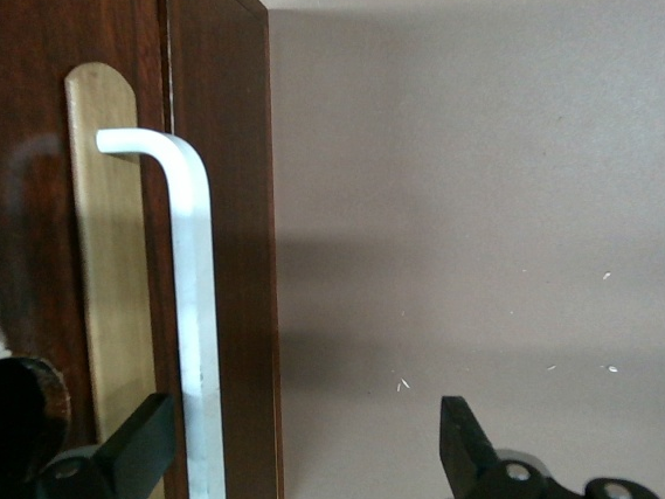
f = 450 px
How far off is the bar @ column 192, row 313 from whoever took this picture?
a. 14.0 cm
b. 22.1 cm
Answer:
a
From this vantage point, how far off is the surface at column 352, row 462?
a. 30.8 cm
b. 66.0 cm
Answer:
a
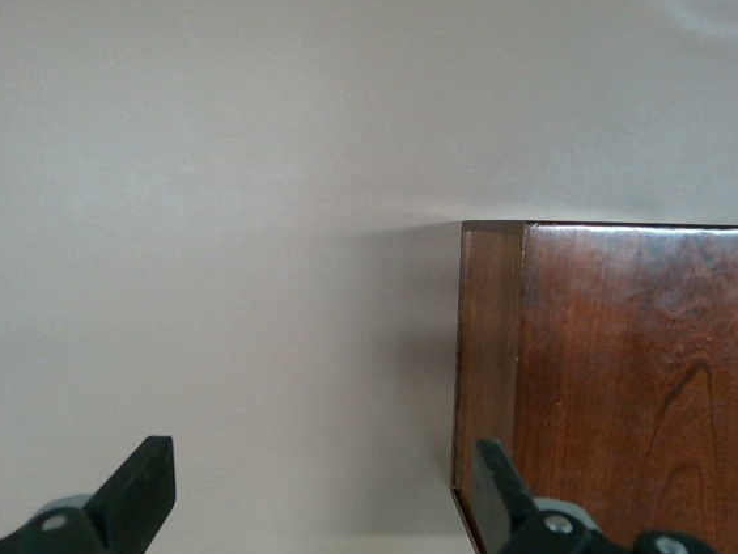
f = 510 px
How far off is the box @ column 626, row 401 from whoever took this picture?
a. 9.9 cm
b. 16.2 cm
c. 26.4 cm
d. 43.2 cm
Answer:
d
From this vantage point, how far off is the surface at column 437, row 491?
a. 65.7 cm
b. 27.4 cm
c. 42.4 cm
d. 17.7 cm
Answer:
a
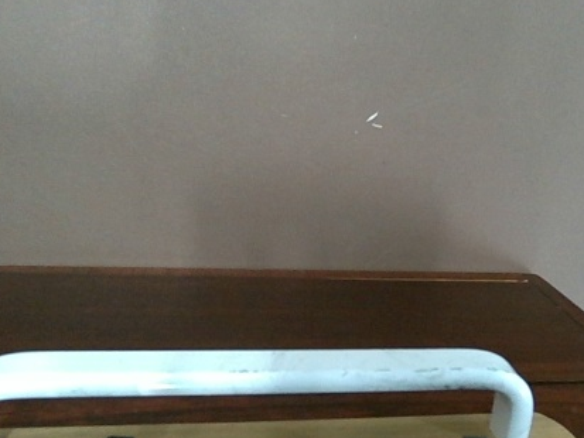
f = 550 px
How far off is the handle @ column 238, row 373 from whoever took this picture?
a. 14.6 cm
b. 7.6 cm
Answer:
a
From this vantage point, how far off is the surface at column 467, row 293?
a. 14.9 cm
b. 58.7 cm
c. 29.5 cm
Answer:
c
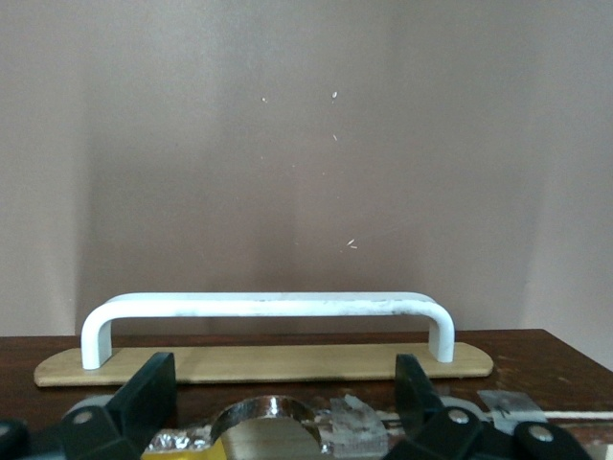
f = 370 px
How far off is the handle @ column 268, row 304 from whoever took this picture?
a. 5.4 cm
b. 9.6 cm
c. 31.0 cm
d. 17.3 cm
Answer:
d
From this vantage point, how far off is the surface at column 54, row 84?
a. 27.5 cm
b. 44.9 cm
Answer:
a
